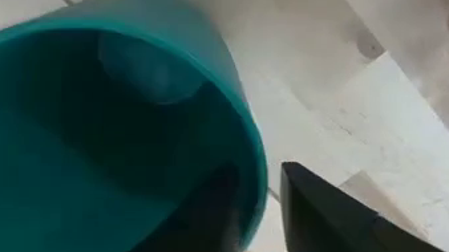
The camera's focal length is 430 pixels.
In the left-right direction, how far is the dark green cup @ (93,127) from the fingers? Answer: left 0.063 m
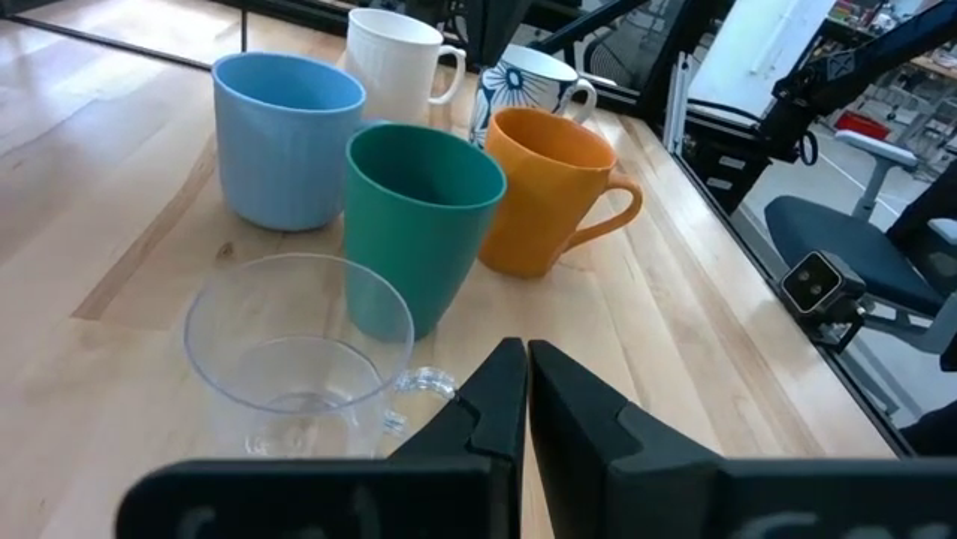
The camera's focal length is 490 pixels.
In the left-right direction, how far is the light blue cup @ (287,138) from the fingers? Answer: left 0.121 m
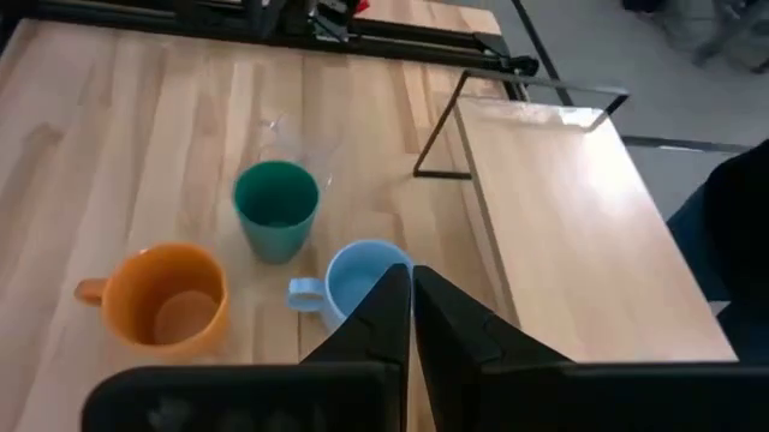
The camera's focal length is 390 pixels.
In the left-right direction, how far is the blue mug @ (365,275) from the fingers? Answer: left 0.028 m
